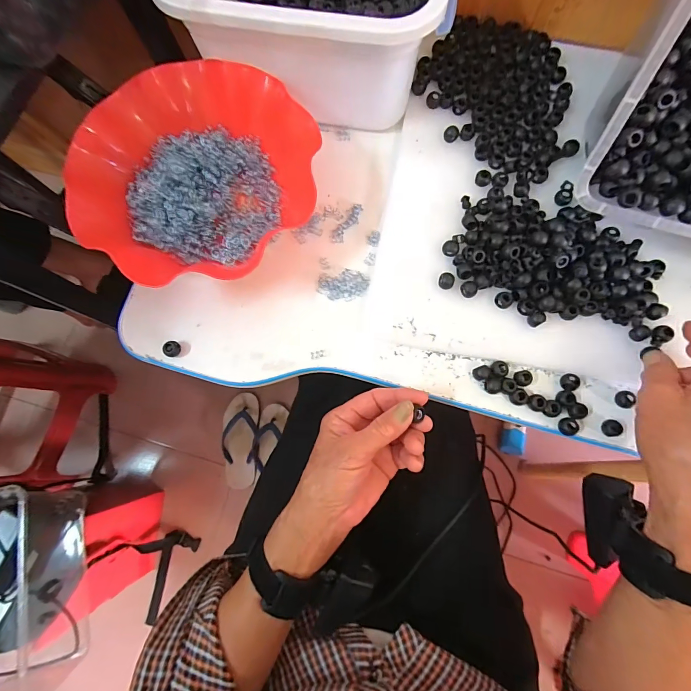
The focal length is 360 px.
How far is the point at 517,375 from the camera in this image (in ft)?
1.076

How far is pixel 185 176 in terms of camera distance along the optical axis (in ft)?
1.180

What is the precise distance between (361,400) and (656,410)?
21.5cm

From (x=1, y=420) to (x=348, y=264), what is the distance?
1.220 m

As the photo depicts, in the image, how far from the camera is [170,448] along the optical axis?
3.231 ft

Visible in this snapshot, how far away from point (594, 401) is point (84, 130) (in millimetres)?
540

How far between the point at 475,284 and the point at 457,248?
3.9 cm

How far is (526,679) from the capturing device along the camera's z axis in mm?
348

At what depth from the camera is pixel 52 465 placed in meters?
0.885

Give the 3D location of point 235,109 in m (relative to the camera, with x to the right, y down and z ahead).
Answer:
(-0.111, -0.239, 0.362)

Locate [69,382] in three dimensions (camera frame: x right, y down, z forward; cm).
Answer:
(-71.0, 9.6, 91.8)

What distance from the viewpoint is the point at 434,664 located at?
0.305m

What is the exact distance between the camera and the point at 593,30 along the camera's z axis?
0.389 m

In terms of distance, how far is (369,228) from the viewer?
14.45 inches

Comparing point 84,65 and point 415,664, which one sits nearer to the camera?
point 415,664

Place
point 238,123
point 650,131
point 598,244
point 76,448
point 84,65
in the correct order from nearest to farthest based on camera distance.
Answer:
point 650,131, point 598,244, point 238,123, point 84,65, point 76,448

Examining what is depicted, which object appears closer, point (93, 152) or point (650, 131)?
point (650, 131)

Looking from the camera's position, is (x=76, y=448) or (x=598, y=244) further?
(x=76, y=448)

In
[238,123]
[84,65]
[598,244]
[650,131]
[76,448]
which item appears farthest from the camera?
[76,448]

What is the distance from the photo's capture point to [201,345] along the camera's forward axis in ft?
1.151

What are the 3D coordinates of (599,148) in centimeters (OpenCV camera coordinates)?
(19.0, -14.7, 26.6)

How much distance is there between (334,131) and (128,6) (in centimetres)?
29.7

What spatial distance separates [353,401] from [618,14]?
1.587 feet
